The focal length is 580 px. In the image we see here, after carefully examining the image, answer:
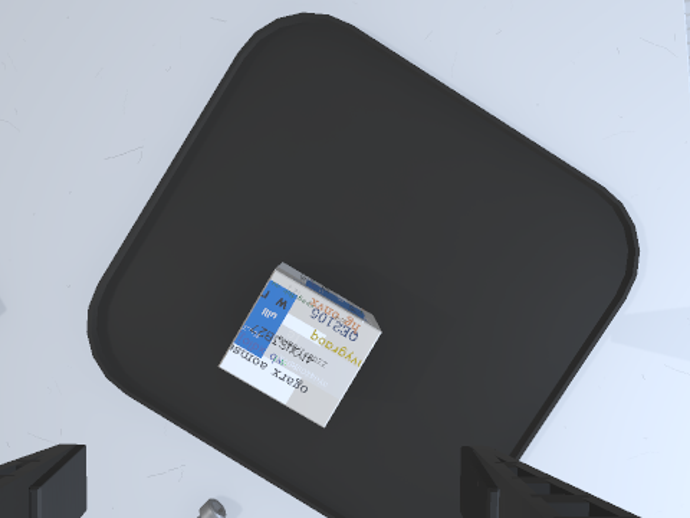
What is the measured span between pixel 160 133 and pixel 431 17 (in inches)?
7.12

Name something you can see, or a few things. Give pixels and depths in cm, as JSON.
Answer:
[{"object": "box", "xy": [302, 344], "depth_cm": 30.4}, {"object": "tray", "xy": [388, 235], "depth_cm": 36.0}]

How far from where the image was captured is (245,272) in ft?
1.176

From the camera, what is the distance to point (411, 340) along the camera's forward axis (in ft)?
1.197

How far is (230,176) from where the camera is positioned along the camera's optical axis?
0.354 meters

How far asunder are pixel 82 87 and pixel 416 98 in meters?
0.205

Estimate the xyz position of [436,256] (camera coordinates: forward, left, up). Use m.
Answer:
(0.362, -0.057, 0.001)

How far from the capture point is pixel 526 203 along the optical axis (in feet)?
1.187

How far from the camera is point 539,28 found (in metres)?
0.359

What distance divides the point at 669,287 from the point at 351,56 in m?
0.244

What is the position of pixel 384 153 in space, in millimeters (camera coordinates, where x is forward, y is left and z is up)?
(357, -24, 65)

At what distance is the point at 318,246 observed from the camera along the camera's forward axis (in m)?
0.359

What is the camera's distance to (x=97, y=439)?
36.5 cm

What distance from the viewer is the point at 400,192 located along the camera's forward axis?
359 millimetres

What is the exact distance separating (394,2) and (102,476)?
1.147ft
